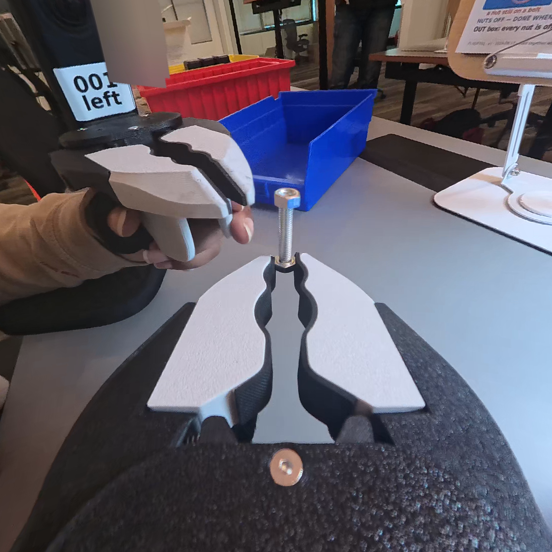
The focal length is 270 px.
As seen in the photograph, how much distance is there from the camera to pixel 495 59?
270 mm

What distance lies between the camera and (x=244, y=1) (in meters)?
3.081

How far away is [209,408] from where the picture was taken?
0.064m

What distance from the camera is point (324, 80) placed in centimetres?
297.5

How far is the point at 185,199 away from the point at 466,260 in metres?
0.308

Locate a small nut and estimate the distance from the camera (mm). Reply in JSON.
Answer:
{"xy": [285, 261], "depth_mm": 123}

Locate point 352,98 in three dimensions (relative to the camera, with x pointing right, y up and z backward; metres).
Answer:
(0.149, 0.340, -0.518)

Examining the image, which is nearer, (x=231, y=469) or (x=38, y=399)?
(x=231, y=469)

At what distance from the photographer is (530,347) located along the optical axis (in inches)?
8.46

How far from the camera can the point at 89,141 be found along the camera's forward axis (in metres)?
0.154

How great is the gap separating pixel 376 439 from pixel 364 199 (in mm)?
405

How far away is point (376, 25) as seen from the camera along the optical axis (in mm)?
2110

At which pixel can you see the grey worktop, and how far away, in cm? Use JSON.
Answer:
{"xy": [419, 284], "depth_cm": 27.9}

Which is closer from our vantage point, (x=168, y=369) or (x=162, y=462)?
(x=162, y=462)

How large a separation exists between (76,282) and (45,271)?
29mm

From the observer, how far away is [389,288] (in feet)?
0.924

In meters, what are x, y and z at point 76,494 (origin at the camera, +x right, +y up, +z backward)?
(-0.036, -0.039, -0.051)

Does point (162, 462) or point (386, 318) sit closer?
point (162, 462)
